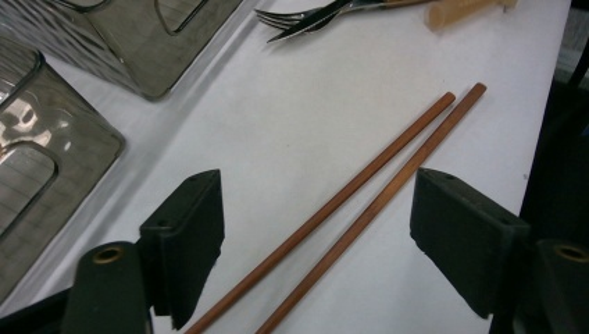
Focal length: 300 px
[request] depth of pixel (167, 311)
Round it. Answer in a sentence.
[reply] The distance between the lens and pixel (167, 311) is 3 in.
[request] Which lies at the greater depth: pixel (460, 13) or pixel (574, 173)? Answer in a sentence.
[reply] From the camera's viewpoint, the farther of pixel (460, 13) and pixel (574, 173) is pixel (460, 13).
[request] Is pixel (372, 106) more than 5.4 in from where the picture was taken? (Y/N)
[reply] Y.
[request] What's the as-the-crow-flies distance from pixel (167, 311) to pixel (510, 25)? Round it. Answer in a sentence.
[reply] Pixel (510, 25) lies at a distance from pixel (167, 311) of about 12 in.
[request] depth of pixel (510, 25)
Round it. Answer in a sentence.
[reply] Pixel (510, 25) lies at roughly 9 in from the camera.
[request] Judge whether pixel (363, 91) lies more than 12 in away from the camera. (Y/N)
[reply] N.
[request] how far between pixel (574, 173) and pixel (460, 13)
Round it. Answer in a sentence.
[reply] From pixel (574, 173) to pixel (460, 13) it is 5 in.
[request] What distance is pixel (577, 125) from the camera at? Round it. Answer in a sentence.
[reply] The camera depth at pixel (577, 125) is 8 in.
